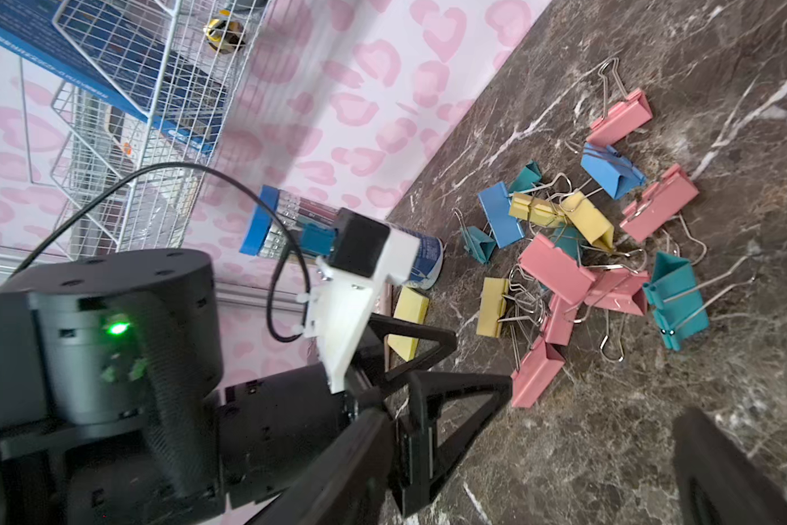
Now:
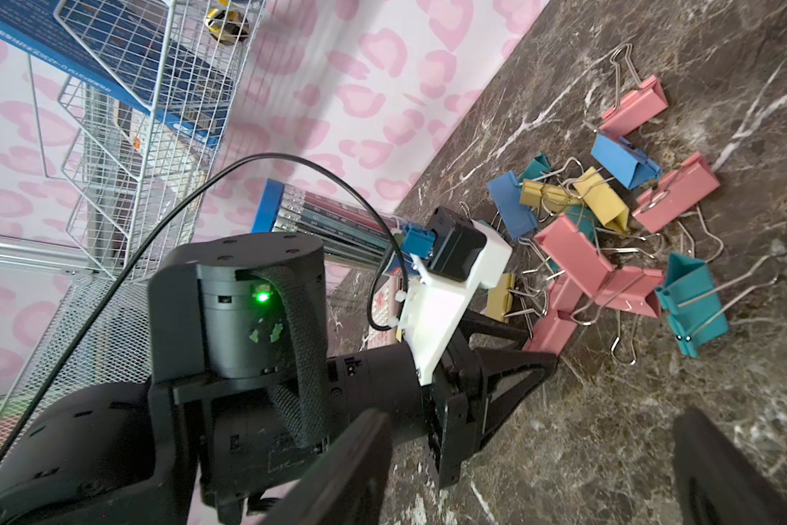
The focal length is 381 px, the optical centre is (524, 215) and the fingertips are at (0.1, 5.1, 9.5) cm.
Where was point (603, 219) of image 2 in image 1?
[589, 237]
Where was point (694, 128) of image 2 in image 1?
[677, 137]
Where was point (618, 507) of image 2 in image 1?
[608, 498]
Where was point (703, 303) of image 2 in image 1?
[686, 299]
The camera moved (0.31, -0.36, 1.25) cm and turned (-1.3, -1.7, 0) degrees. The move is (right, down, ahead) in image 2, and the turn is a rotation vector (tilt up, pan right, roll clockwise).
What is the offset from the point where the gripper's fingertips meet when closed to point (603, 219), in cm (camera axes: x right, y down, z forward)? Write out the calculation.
Same point in image 1: (589, 237)
Lens distortion: small
Without the rotation = (589, 237) rotated by (1.3, 1.7, 0) degrees = (601, 228)
Parallax in y = 228 - 219 = 9 px, too small to triangulate
Depth by eye: about 26.5 cm
Right of the camera = (x - centre x) * depth / focal length = (603 - 524) * 26.5 / 381 = 5.5 cm
Down from the camera = (y - centre y) * depth / focal length = (219 - 215) * 26.5 / 381 = 0.3 cm
From the fingertips = (right, down, depth) - fingertips = (5.5, 0.3, 26.5) - (0.1, 5.1, 9.5) = (5.4, -4.8, 17.0) cm
Would the fingertips close on that exact spot? no
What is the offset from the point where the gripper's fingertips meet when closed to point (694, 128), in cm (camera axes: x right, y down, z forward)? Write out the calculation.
Same point in image 1: (677, 137)
Lens distortion: small
Without the rotation = (677, 137) rotated by (1.3, 1.7, 0) degrees = (691, 127)
Parallax in x = 691 - 694 = -3 px, too small to triangulate
Depth by eye: about 25.6 cm
Right of the camera: about 11.4 cm
Down from the camera: about -5.4 cm
From the fingertips = (right, down, depth) - fingertips = (11.4, -5.4, 25.6) - (0.1, 5.1, 9.5) = (11.3, -10.5, 16.1) cm
Would the fingertips close on that exact spot? no
